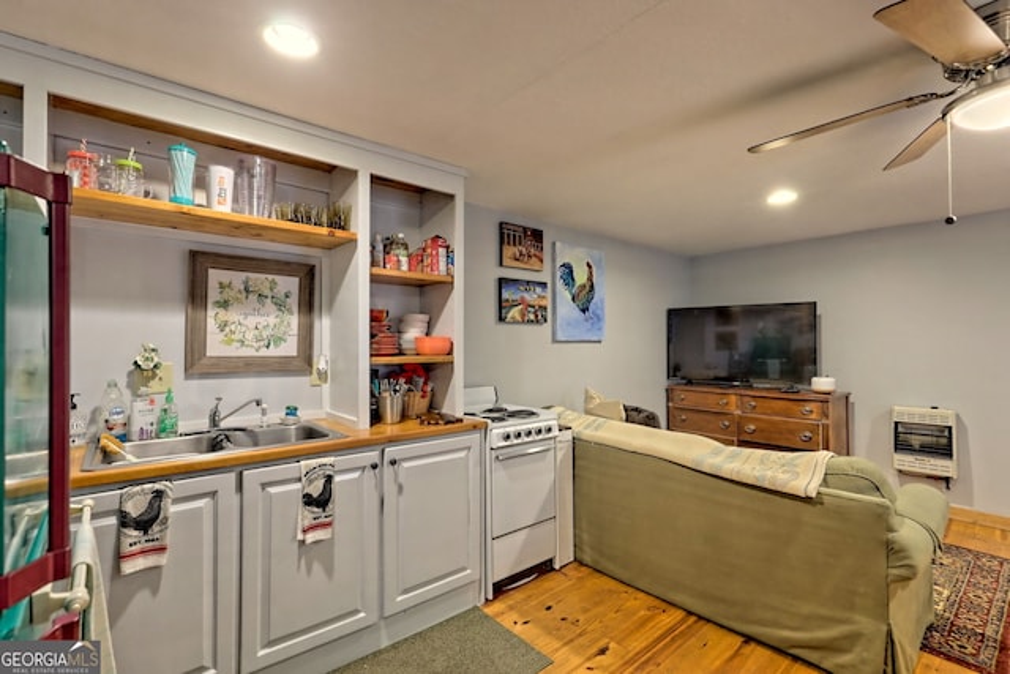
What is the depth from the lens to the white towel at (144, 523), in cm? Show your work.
Edges: (144, 484), (144, 570)
True span across the view: about 27.5 cm
Span in pixels = 570 - 484 = 86 px
Focal length: about 460 px
Depth = focal length * true span / span in pixels = 460 * 27.5 / 86 = 147.1 cm
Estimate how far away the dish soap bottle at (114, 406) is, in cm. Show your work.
Edges: (116, 379), (116, 438)
True span across the view: about 23.6 cm
Span in pixels = 438 - 379 = 59 px
Depth = focal length * true span / span in pixels = 460 * 23.6 / 59 = 184.0 cm
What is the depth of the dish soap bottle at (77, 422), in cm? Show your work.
Edges: (79, 393), (77, 444)
True span across the view: about 20.0 cm
Span in pixels = sqrt((79 - 77)^2 + (444 - 393)^2) = 51 px
Depth = focal length * true span / span in pixels = 460 * 20.0 / 51 = 180.4 cm
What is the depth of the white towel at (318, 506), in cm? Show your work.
Edges: (319, 458), (315, 542)
True span across the view: about 33.1 cm
Span in pixels = sqrt((319 - 315)^2 + (542 - 458)^2) = 84 px
Depth = focal length * true span / span in pixels = 460 * 33.1 / 84 = 181.3 cm
